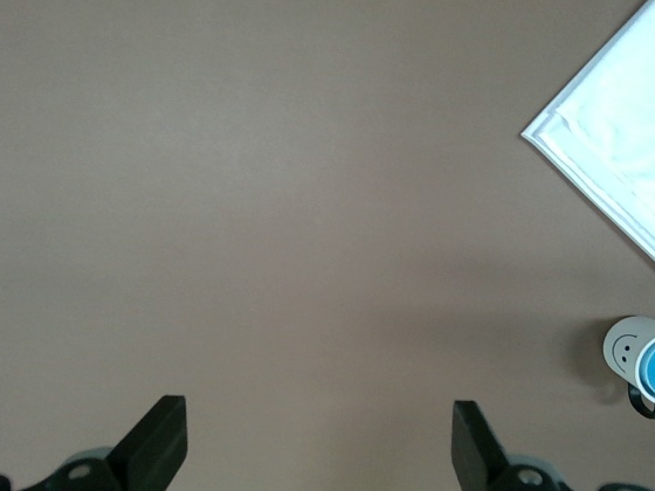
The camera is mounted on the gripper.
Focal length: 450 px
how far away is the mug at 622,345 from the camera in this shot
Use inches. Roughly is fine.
roughly 22 inches
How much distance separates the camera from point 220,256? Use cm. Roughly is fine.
roughly 61 centimeters
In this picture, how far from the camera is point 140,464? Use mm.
roughly 121 millimeters
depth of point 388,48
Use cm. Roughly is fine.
roughly 58 centimeters
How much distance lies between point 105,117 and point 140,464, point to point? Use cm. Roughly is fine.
roughly 58 centimeters
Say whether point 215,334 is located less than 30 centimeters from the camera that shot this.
no
